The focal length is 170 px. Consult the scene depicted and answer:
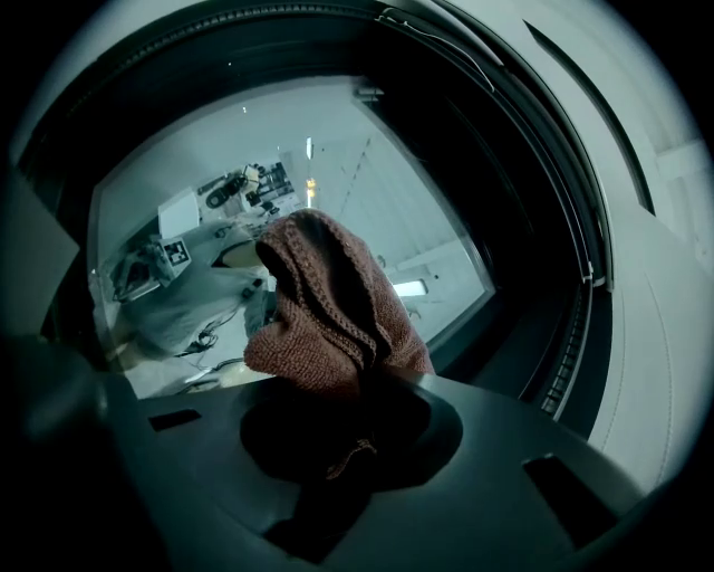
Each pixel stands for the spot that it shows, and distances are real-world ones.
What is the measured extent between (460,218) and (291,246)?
1.227 ft

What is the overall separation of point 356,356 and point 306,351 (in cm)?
2.4

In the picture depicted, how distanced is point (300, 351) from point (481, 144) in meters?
0.364

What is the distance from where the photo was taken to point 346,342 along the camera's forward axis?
77 millimetres

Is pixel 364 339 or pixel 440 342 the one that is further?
pixel 440 342

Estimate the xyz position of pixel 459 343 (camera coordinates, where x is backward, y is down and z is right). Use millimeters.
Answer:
(-219, 89, 148)

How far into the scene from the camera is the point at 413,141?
0.319m

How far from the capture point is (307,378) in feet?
0.209

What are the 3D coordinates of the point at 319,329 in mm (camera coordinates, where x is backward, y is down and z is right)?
(-75, 21, -18)

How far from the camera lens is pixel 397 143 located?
0.362 meters

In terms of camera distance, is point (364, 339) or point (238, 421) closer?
point (238, 421)

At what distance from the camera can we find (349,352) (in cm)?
7.6

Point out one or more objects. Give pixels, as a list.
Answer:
- pane [368, 189]
- cloth [329, 302]

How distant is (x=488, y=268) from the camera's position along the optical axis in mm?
309

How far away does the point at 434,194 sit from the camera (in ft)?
1.165

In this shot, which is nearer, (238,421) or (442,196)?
(238,421)

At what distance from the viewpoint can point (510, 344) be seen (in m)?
0.159
